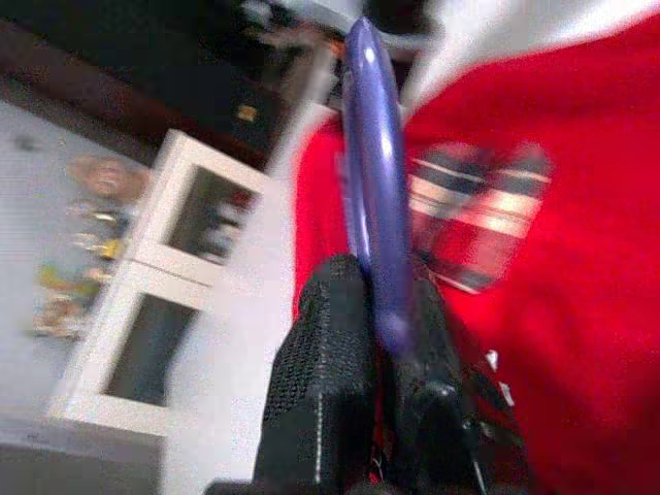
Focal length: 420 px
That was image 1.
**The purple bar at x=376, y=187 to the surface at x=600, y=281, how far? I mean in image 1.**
15.4 cm.

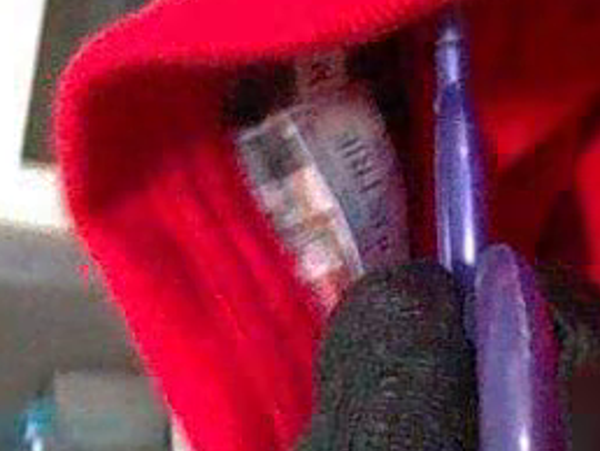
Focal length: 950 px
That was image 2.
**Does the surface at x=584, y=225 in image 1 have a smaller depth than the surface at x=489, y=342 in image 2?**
No.

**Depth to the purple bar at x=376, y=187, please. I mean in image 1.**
6.2 cm.

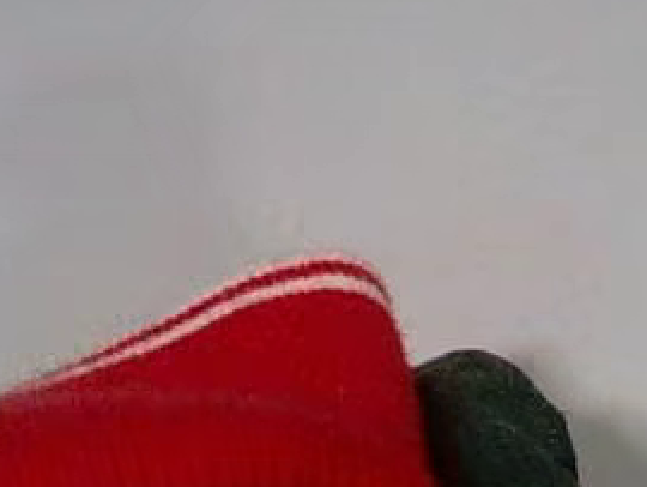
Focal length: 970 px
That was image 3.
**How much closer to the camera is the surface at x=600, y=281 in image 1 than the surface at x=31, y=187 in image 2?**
81.0 cm.

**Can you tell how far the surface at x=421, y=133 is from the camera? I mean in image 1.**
30.8 cm.

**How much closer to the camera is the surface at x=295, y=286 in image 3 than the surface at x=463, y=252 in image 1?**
15.9 cm.

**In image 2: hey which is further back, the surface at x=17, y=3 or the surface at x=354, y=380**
The surface at x=17, y=3.

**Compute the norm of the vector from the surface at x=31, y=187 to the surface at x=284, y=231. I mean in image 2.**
90.6 cm.

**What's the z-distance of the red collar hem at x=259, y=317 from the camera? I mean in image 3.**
8.5 cm.

